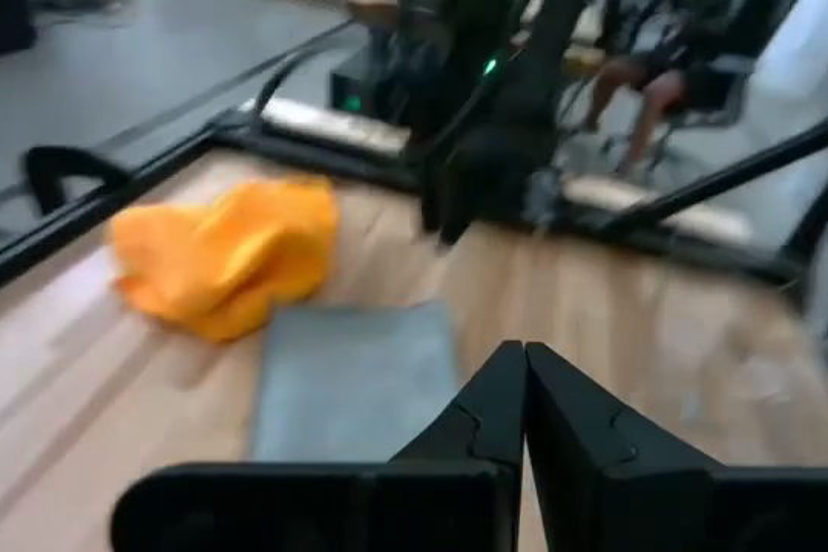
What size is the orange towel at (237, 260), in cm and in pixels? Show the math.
Physical size ≈ 17.5 cm
Edge pixels: (115, 286), (333, 241)
Size in the image = √((333 - 115)² + (286 - 241)²) = 223 px
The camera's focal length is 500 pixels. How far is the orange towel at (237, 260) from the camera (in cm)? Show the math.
Distance from the camera = focal length · physical size / size in the image = 500 · 17.5 / 223 = 39.2 cm
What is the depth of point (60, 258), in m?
0.419
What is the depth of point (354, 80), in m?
1.900
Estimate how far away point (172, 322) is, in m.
0.384
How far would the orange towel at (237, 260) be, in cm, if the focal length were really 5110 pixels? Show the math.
Distance from the camera = focal length · physical size / size in the image = 5110 · 17.5 / 223 = 401.0 cm
